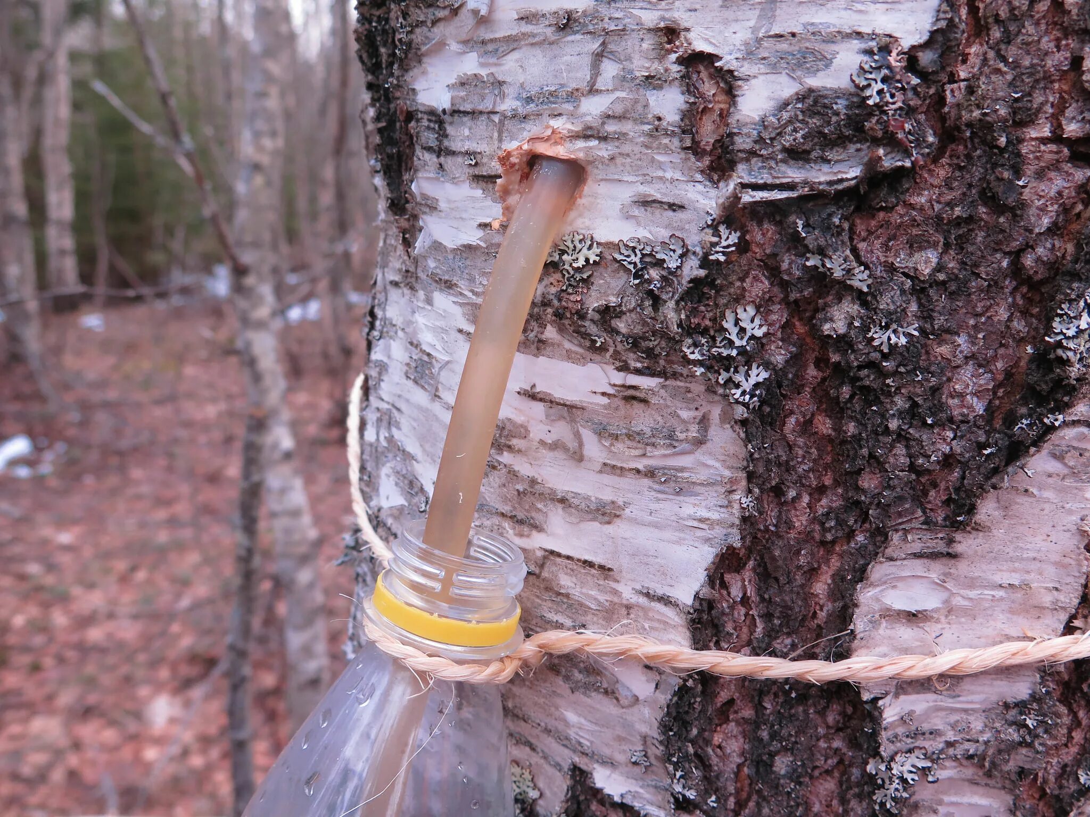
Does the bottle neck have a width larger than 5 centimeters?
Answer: No
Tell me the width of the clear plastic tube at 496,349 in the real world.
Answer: About 0.8 centimeters
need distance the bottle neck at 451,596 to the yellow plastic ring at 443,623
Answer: About 0.6 centimeters
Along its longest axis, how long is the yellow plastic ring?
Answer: About 2.8 centimeters
